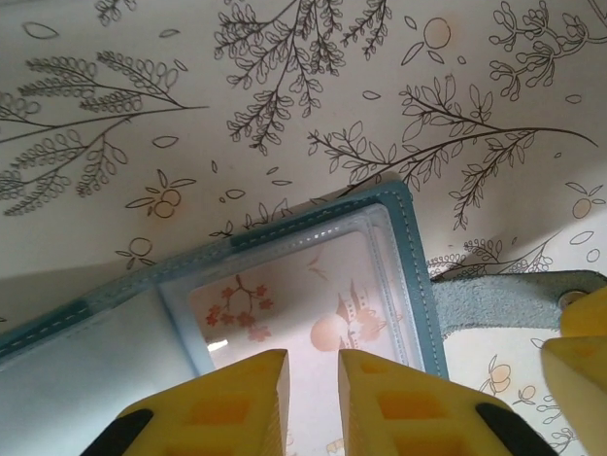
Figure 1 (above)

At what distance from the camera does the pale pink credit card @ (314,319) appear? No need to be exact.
0.12 metres
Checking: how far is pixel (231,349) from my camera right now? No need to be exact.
0.11 metres
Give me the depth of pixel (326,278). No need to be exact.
0.11 metres
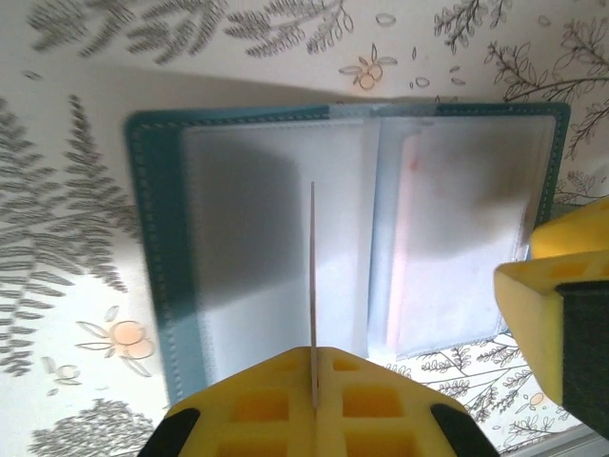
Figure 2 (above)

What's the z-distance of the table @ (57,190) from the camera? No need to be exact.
0.11 metres
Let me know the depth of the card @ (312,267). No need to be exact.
0.13 metres
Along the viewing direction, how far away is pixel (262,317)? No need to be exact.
0.14 metres
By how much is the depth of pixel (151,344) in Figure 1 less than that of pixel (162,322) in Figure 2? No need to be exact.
0.02 metres
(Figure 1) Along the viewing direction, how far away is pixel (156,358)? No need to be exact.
0.11 metres
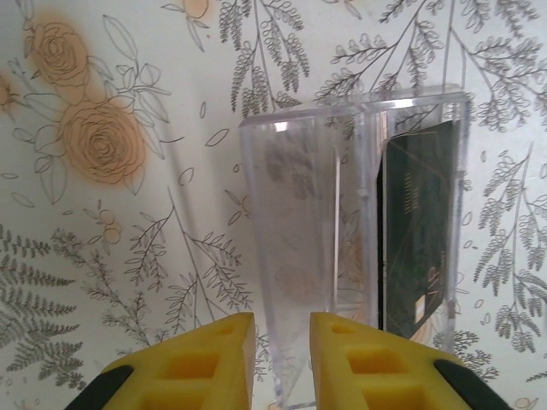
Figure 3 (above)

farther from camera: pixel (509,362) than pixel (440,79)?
yes
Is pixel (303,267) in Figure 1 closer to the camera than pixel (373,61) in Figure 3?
yes
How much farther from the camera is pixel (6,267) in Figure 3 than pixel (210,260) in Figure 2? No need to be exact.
0.06 metres
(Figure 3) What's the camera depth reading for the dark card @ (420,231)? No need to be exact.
0.12 metres
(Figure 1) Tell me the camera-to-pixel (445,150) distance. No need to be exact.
0.12 metres
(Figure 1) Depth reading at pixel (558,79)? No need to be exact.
0.13 metres
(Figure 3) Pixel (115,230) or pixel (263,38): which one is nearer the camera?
pixel (263,38)
